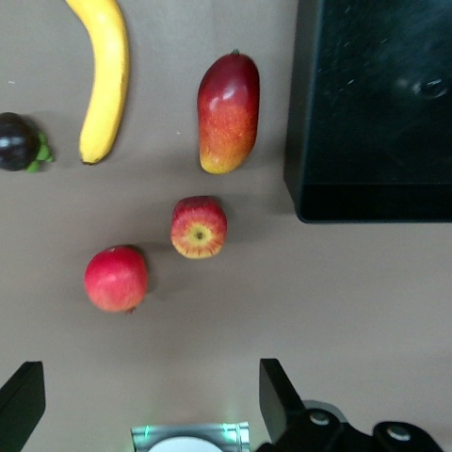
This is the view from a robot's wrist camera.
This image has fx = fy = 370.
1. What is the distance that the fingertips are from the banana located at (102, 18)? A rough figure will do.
32 centimeters
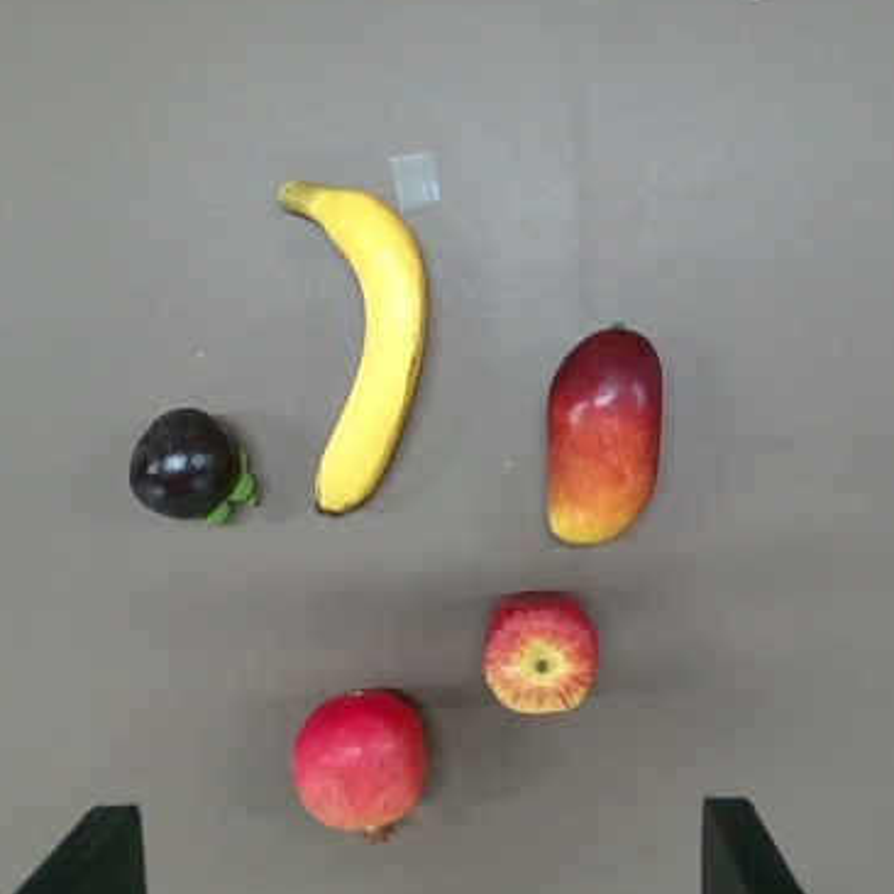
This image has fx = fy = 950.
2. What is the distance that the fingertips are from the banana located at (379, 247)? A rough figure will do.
40 centimeters
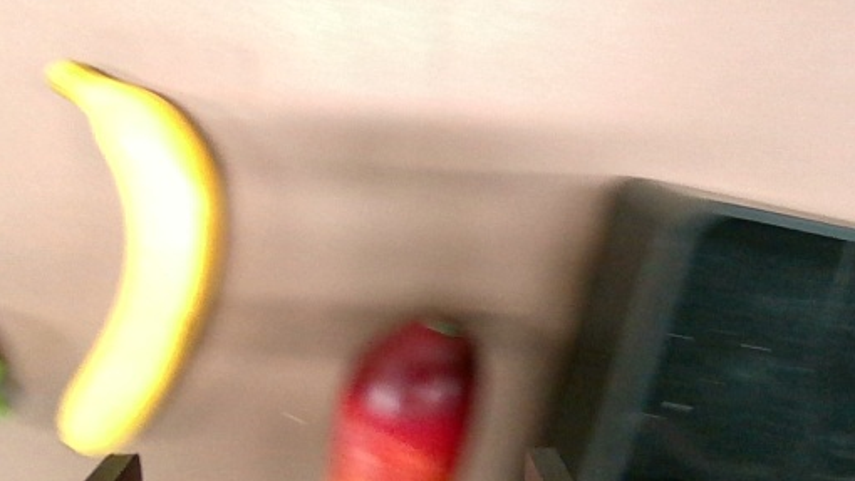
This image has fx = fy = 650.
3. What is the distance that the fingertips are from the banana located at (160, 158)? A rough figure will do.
17 centimeters
